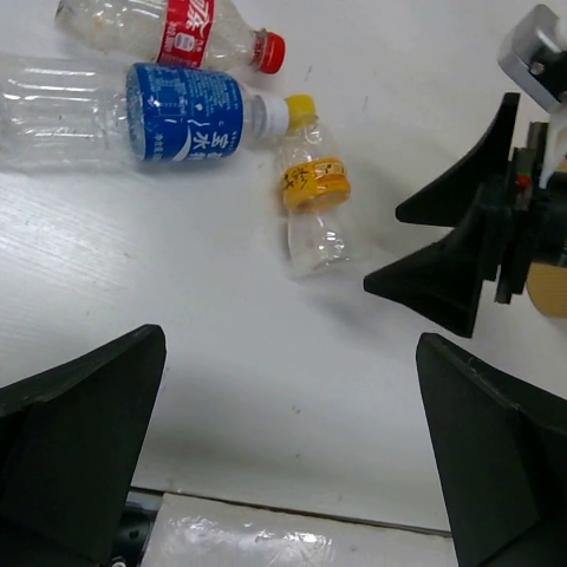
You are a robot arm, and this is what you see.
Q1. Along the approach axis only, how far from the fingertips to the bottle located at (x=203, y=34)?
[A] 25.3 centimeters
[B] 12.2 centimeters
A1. [A]

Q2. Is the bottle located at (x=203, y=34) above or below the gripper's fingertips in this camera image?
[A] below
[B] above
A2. [B]

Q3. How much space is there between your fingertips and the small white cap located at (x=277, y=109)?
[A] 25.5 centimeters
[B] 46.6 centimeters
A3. [A]

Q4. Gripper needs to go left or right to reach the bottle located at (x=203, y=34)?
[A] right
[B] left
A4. [B]

